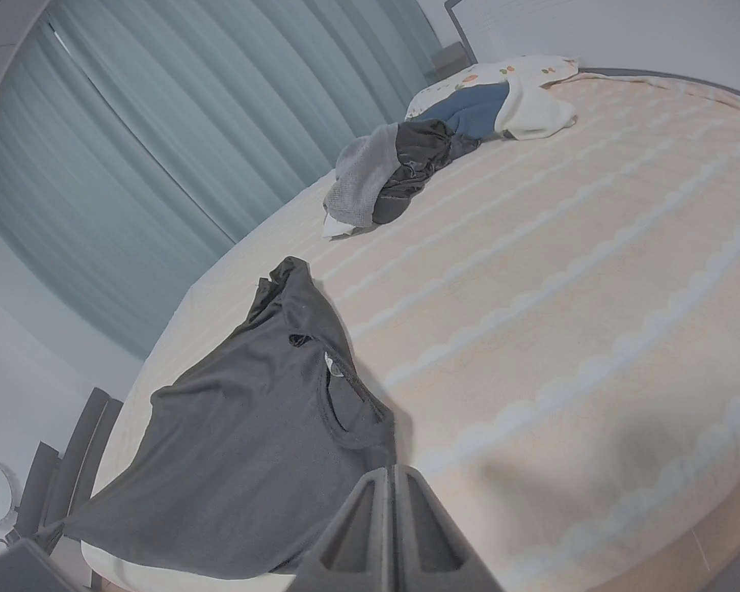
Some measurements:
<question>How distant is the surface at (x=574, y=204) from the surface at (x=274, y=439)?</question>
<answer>Around 37.5 centimetres.</answer>
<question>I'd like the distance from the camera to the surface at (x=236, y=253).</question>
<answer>Estimated at 110.8 centimetres.</answer>
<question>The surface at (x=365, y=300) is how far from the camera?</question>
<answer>Depth: 29.9 centimetres.</answer>
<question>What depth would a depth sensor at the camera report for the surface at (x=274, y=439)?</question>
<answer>Close to 21.2 centimetres.</answer>
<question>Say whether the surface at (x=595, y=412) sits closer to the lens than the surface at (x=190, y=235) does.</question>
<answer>Yes.</answer>
